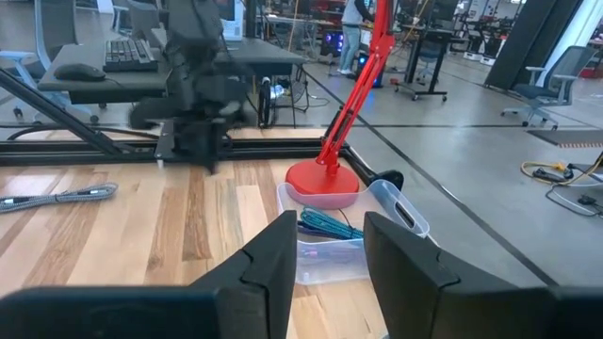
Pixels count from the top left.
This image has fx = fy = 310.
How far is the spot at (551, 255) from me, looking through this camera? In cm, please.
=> approximately 187.3 cm
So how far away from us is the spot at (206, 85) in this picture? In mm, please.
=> approximately 410 mm
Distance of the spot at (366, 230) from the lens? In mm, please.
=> approximately 102 mm
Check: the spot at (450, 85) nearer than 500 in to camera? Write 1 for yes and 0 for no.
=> 1
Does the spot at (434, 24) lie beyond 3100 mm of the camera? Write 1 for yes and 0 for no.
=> 1
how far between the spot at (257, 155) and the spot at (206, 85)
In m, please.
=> approximately 0.288 m
